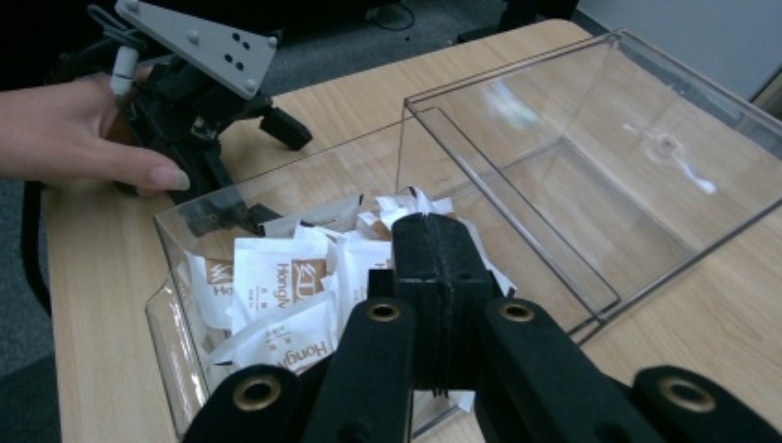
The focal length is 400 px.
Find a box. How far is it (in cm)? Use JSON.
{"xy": [604, 163], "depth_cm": 35.8}
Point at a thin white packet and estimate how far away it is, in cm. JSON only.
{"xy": [211, 272], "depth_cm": 21.9}
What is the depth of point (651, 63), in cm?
28.4
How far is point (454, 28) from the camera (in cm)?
160.8
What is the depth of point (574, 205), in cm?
33.5
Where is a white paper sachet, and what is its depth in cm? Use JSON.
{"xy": [277, 263], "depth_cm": 21.6}
